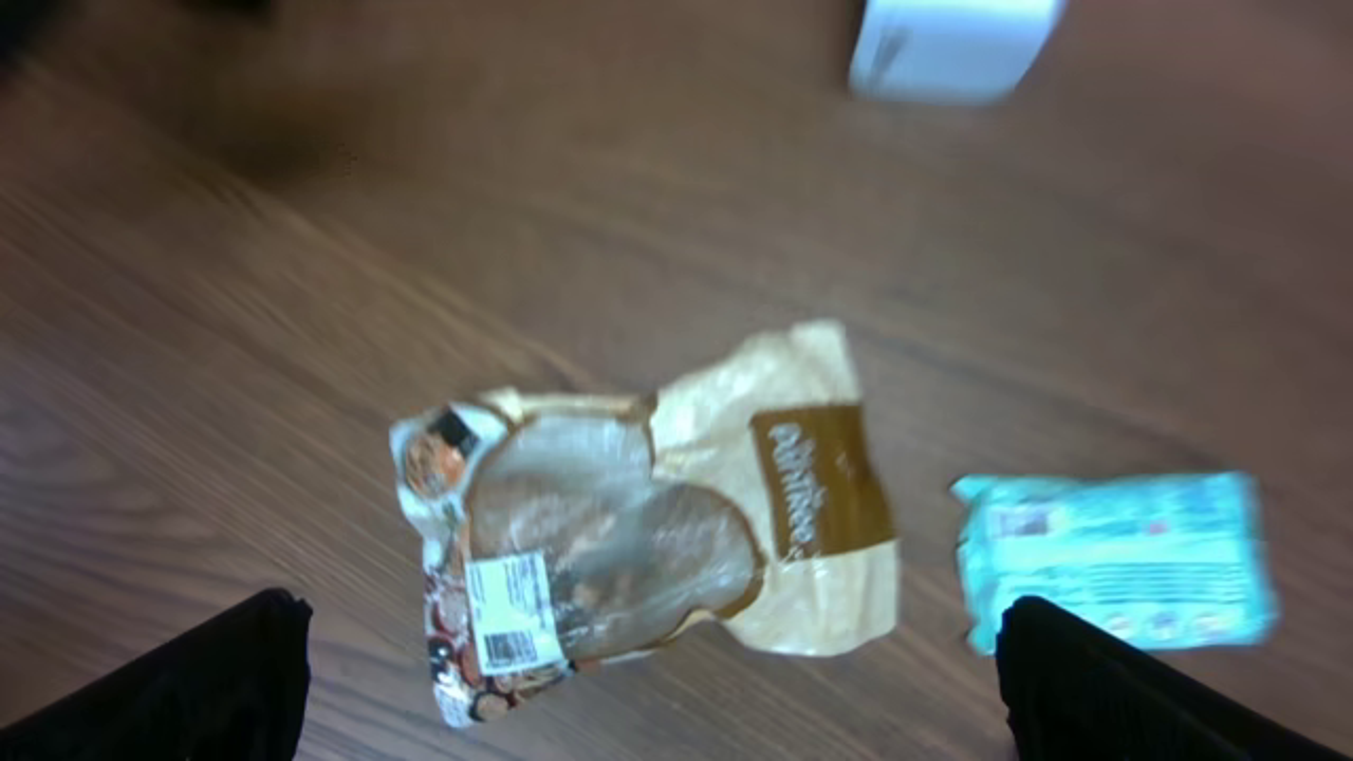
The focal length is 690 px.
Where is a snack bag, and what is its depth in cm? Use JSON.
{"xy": [626, 516], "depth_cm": 31.0}
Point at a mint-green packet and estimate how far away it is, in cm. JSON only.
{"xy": [1134, 548], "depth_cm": 30.7}
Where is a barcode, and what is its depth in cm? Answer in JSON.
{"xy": [510, 645], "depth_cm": 29.8}
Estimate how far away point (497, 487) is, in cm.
31.3
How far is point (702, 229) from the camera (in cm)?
36.5
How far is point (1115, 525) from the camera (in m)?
0.308
